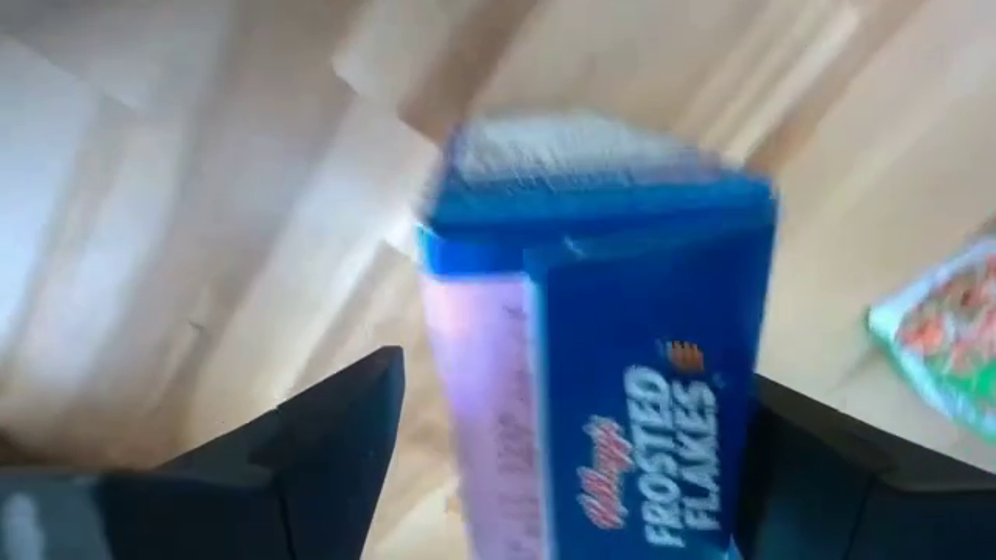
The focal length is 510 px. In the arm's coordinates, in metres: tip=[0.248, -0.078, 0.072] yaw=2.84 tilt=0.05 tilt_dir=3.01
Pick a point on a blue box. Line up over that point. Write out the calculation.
Blue box: pixel (607, 343)
Spot straight below the gripper: (548, 373)
Gap right in the image: about 0.001 m
Gap up in the image: about 0.027 m
Image right, in the arm's axes = (cos(yaw), sin(yaw)) = (cos(2.84), sin(2.84)) = (-0.955, 0.297)
Image up, in the arm's axes = (-sin(yaw), cos(yaw)) = (-0.297, -0.955)
Move = gap right * image right + gap up * image up = 0.001 * (-0.955, 0.297) + 0.027 * (-0.297, -0.955) = (-0.009, -0.025) m
Goal = tip + move = (0.248, -0.078) + (-0.009, -0.025) = (0.239, -0.103) m
Distance to move = sqrt((-0.009)^2 + (-0.025)^2) = 0.027 m
Already lined up (within 0.02 m)? 0.027 >= 0.02, so no
